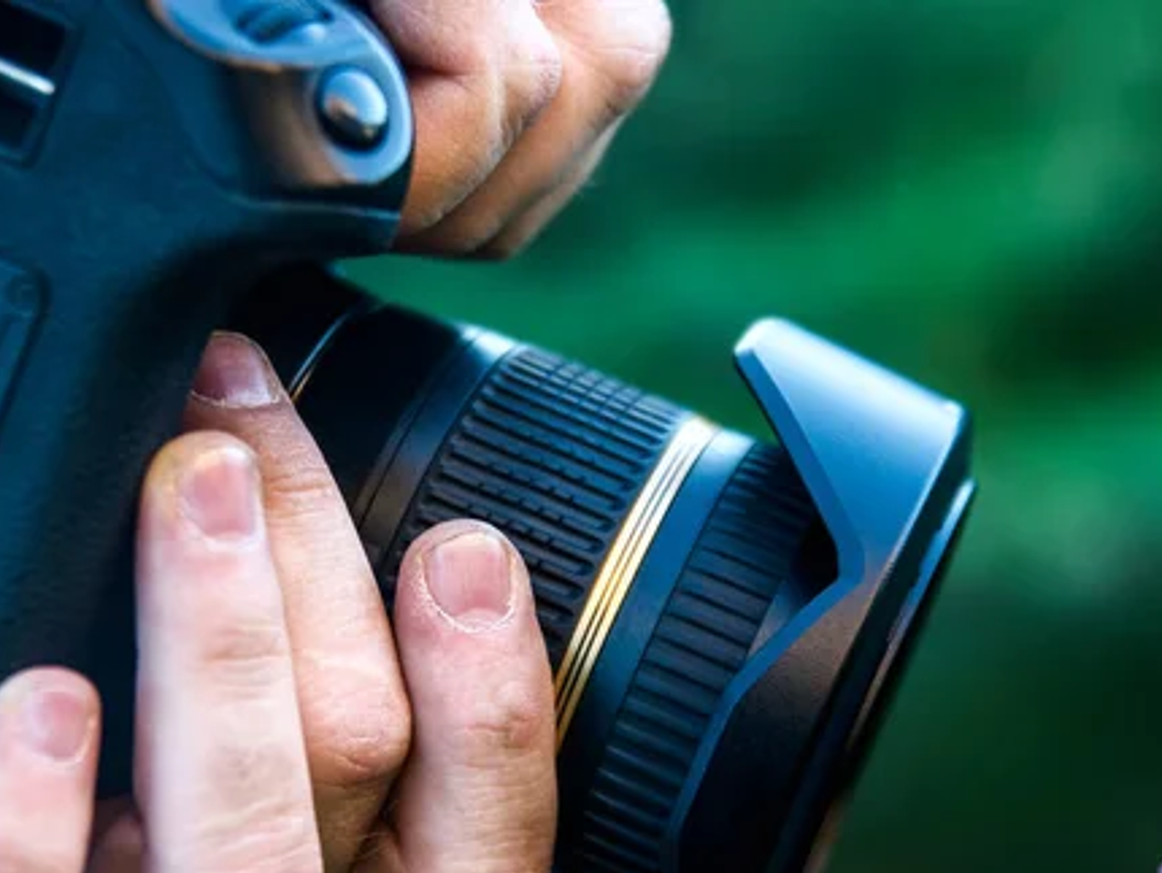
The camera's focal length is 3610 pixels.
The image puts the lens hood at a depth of 503 millimetres.
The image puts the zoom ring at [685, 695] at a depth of 512 millimetres.
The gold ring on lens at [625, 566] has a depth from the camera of 516 millimetres.
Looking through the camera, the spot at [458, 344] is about 527 millimetres away.
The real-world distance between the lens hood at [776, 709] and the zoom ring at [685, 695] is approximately 16 millimetres.
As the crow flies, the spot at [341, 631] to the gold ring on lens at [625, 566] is 49 millimetres.
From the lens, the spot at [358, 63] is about 454 millimetres away.
